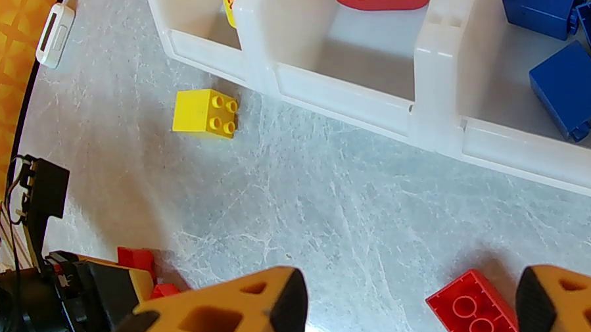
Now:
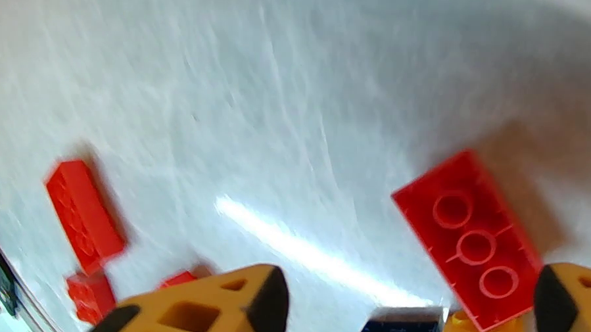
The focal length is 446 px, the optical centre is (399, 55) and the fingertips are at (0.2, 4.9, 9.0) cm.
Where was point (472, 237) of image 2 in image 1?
[478, 322]
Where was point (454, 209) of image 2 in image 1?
[466, 306]
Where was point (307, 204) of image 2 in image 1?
[372, 310]
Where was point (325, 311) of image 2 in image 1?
out of view
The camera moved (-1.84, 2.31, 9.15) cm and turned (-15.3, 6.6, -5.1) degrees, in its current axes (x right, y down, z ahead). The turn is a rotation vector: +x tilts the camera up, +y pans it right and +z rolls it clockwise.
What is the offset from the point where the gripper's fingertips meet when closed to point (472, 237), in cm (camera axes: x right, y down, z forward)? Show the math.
Same point in image 1: (478, 322)
Lens distortion: too large to triangulate
Depth: about 14.2 cm
Right of the camera: about 2.5 cm
Down from the camera: about 6.3 cm
Offset = (right, down, depth) - fingertips = (2.5, 6.3, 14.2) - (0.2, 4.9, 9.0) = (2.3, 1.4, 5.2) cm
Between the fingers? no
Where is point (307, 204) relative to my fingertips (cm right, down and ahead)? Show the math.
Same point in image 1: (372, 310)
Lens distortion: too large to triangulate
Depth: about 17.6 cm
Right of the camera: about -3.9 cm
Down from the camera: about 6.2 cm
Offset = (right, down, depth) - fingertips = (-3.9, 6.2, 17.6) - (0.2, 4.9, 9.0) = (-4.1, 1.3, 8.6) cm
Between the fingers? no
